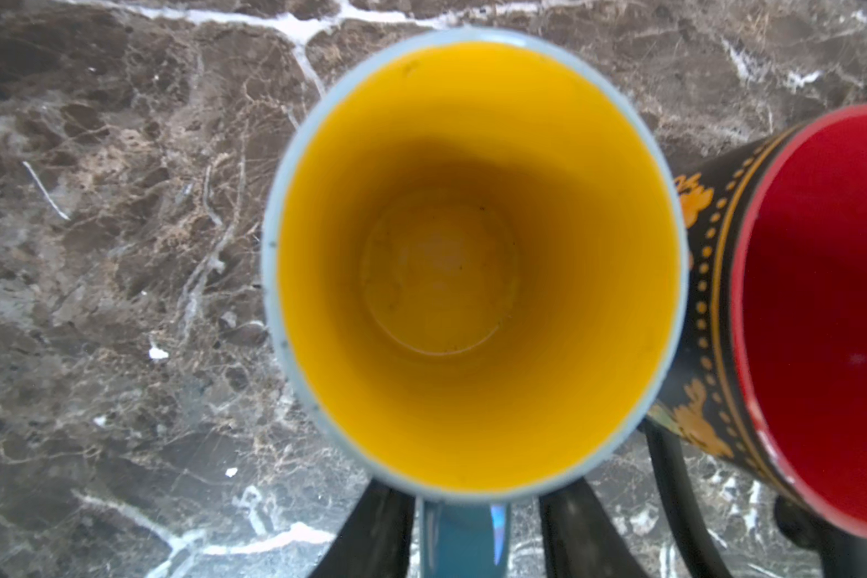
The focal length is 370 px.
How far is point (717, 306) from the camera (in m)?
0.088
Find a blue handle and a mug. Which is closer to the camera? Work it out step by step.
Blue handle: pixel (464, 538), depth ~ 7.8 cm
Mug: pixel (837, 381), depth ~ 13.8 cm
Compare the depths: 7.8 < 13.8
Closer to the camera: blue handle
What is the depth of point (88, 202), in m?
0.157
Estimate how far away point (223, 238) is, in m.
0.166
